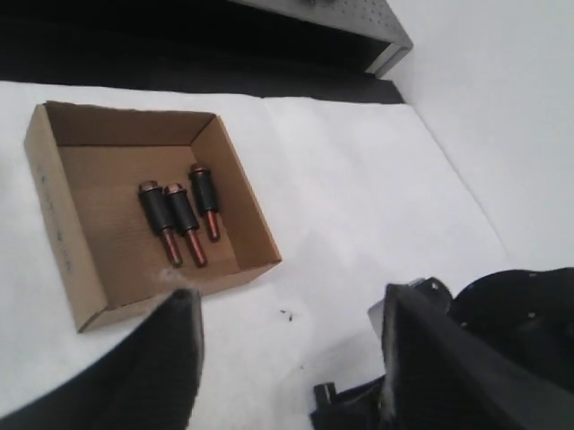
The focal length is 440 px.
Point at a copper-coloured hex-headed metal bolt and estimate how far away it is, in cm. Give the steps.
Location: (150, 194)
Edge pixels: (145, 181), (178, 266)
Size in the image = √((178 - 145)² + (266 - 181)²) = 91 px
True size ≈ 7.5 cm
Depth = focal length × true size / size in the image = 440 × 7.5 / 91 = 36.3 cm
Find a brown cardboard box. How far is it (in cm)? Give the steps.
Location: (91, 152)
Edge pixels: (45, 222), (240, 164)
Size in the image = √((240 - 45)² + (222 - 164)²) = 203 px
True size ≈ 15.5 cm
Depth = focal length × true size / size in the image = 440 × 15.5 / 203 = 33.6 cm
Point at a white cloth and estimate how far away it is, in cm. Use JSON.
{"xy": [368, 206], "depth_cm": 55.2}
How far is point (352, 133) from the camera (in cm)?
61.6
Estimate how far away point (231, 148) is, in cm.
39.0
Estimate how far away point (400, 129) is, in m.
0.707
